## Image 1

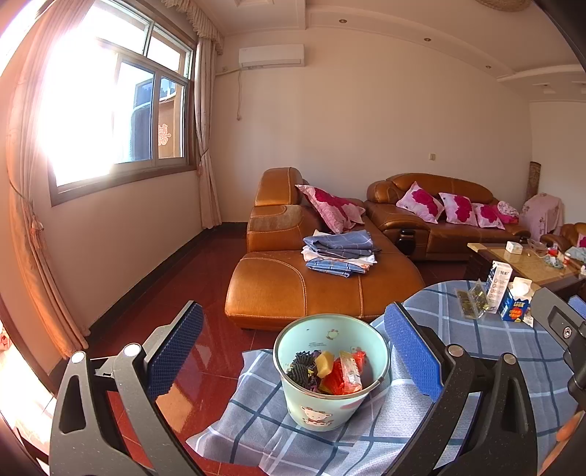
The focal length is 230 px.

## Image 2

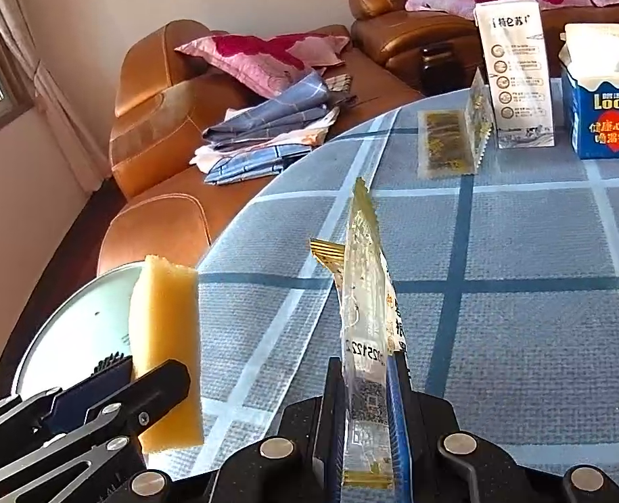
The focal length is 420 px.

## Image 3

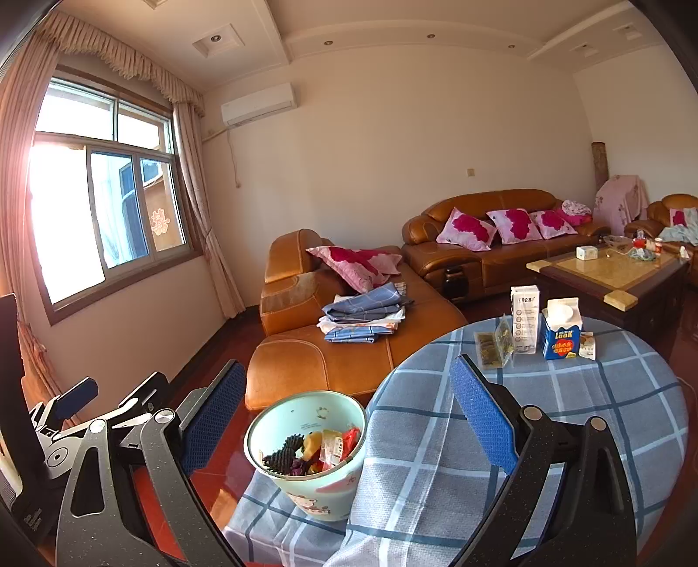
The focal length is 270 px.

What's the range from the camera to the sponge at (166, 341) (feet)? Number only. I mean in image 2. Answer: 0.6
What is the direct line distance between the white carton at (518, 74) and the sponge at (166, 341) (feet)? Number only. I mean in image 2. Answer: 1.0
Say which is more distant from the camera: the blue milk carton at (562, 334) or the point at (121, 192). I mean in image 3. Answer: point at (121, 192)
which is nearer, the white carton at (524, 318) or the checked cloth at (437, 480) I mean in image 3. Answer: checked cloth
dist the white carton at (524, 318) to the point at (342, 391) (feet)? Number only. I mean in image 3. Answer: 2.3
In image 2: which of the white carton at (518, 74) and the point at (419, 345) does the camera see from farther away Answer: white carton at (518, 74)
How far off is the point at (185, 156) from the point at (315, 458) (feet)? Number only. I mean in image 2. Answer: 4.1
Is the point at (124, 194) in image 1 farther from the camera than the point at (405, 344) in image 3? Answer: yes
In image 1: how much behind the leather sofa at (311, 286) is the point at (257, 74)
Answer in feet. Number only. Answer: 4.1
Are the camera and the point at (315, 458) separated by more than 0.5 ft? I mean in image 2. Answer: no
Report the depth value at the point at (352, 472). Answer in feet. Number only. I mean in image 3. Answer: 1.1
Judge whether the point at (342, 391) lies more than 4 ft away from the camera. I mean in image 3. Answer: no
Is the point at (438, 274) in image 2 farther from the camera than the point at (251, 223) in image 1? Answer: no
